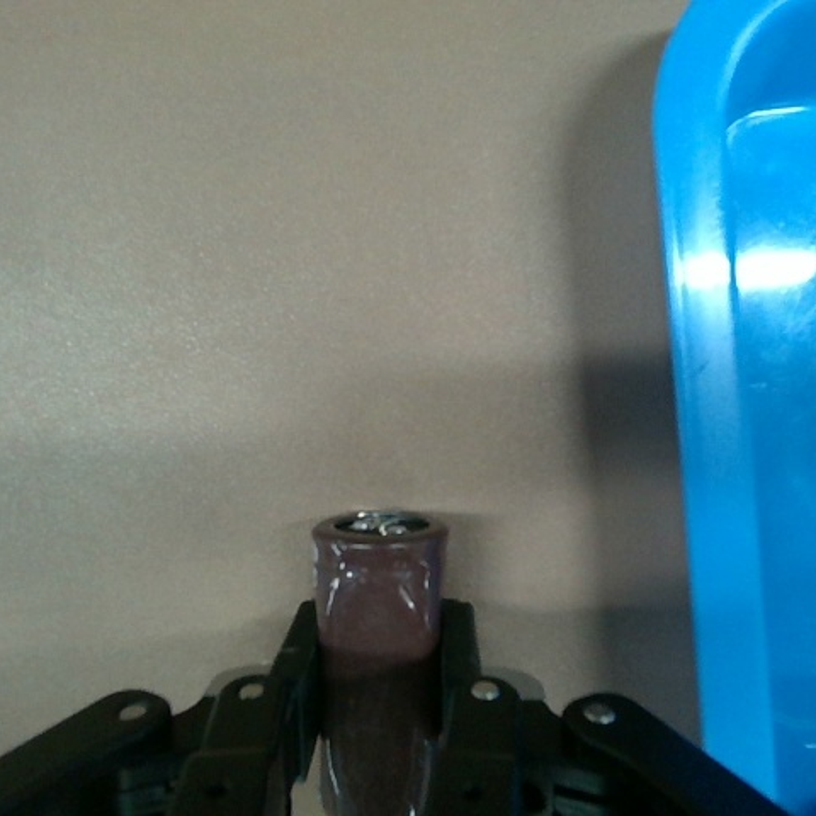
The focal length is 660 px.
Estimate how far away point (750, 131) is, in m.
0.152
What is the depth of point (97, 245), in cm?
15.5
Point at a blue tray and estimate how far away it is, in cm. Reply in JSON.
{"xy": [811, 114], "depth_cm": 15.2}
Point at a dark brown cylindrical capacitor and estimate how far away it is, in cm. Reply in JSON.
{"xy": [379, 556], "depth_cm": 13.1}
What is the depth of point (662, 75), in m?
0.123
